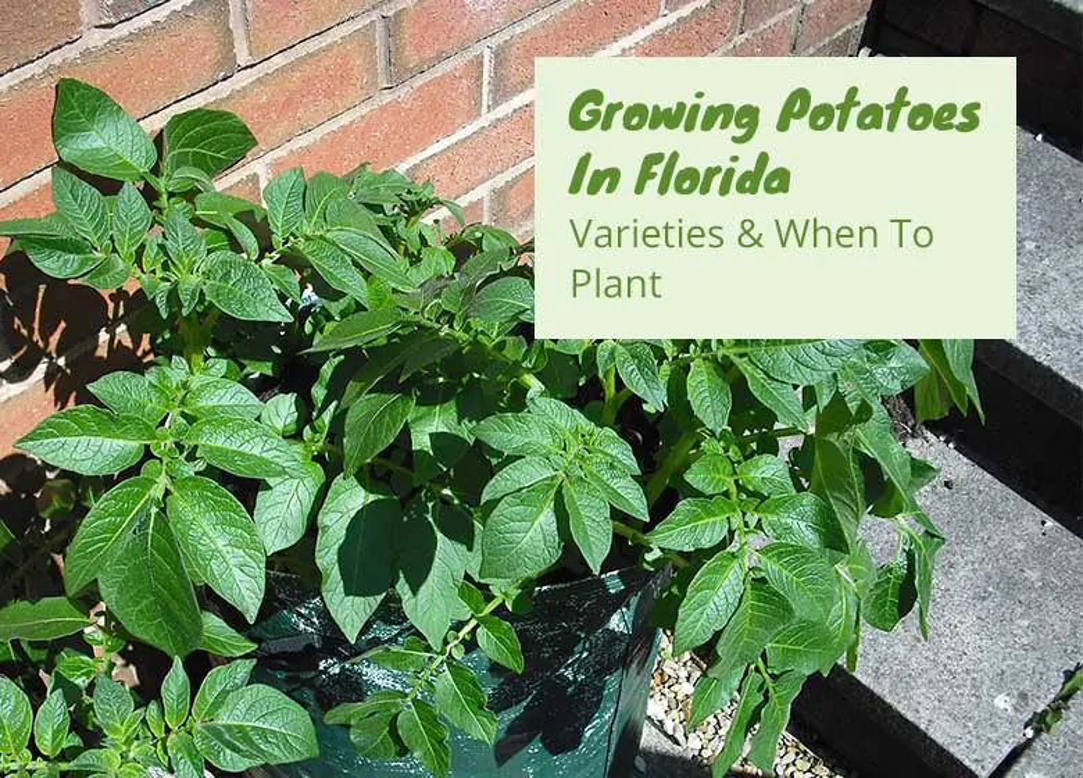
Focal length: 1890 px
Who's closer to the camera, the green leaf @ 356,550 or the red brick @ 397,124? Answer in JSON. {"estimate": "green leaf"}
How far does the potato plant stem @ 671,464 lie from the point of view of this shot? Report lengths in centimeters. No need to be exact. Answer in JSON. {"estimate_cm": 145}
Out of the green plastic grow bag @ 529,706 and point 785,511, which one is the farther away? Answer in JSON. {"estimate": "green plastic grow bag @ 529,706"}
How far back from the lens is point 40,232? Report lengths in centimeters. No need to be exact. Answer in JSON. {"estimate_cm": 131}
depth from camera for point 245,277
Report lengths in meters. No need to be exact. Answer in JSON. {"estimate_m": 1.33}
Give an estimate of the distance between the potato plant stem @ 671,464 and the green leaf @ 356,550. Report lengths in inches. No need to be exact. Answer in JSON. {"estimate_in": 10}
